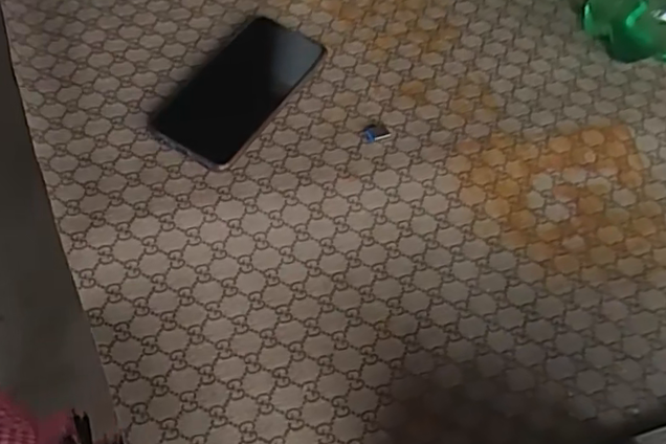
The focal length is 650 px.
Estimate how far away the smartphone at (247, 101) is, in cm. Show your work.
Opposite edges: (291, 29), (177, 149)
Real size across the line of sight ≈ 14.2 cm
Apparent size = √((291 - 177)² + (149 - 29)²) = 166 px
Depth = focal length · real size / apparent size = 650 · 14.2 / 166 = 55.6 cm
